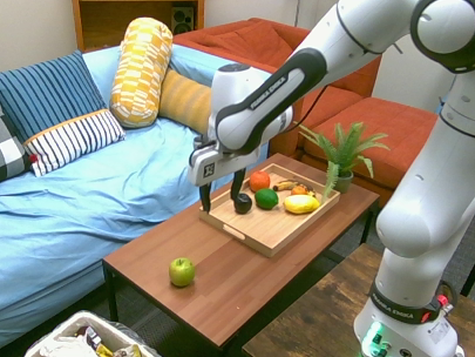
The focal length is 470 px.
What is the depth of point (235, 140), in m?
0.875
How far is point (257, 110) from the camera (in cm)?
83.6
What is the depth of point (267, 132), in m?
0.894
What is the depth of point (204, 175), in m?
1.044
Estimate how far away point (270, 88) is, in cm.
80.8
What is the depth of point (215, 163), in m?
1.051
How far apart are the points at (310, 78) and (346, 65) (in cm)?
6.3
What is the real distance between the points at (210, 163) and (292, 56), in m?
0.331
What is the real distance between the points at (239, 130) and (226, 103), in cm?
12.2
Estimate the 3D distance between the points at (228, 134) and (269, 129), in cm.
8.3
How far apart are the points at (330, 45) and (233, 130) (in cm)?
22.1
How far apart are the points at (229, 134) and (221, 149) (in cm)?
15.0
